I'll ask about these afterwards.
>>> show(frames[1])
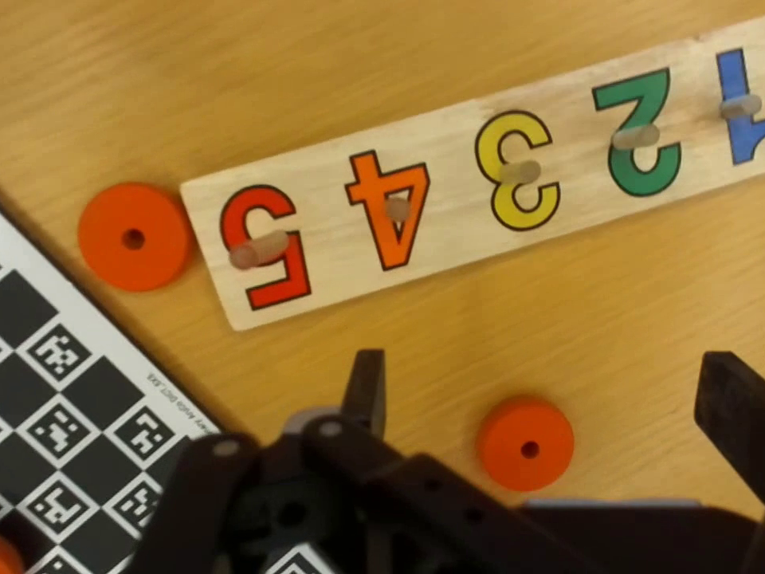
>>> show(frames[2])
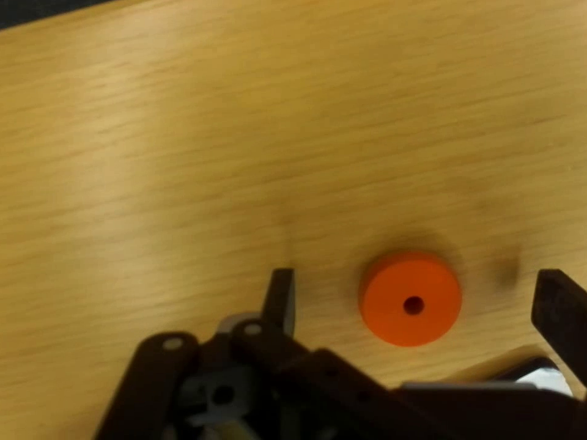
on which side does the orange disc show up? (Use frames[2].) right
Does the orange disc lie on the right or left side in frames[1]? left
